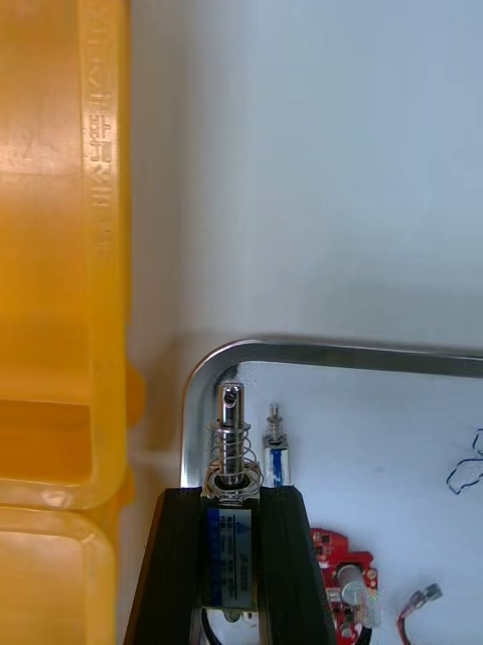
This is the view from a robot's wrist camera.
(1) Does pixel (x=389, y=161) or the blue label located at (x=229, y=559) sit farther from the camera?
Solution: Pixel (x=389, y=161) is the more distant one.
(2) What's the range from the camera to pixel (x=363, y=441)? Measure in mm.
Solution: Maybe 244 mm.
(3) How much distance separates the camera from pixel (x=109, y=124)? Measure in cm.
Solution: About 14.5 cm from the camera.
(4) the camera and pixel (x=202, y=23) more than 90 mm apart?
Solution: yes
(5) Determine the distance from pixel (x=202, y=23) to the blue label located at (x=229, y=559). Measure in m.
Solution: They're about 0.229 m apart.
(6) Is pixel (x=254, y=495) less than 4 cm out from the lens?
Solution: no
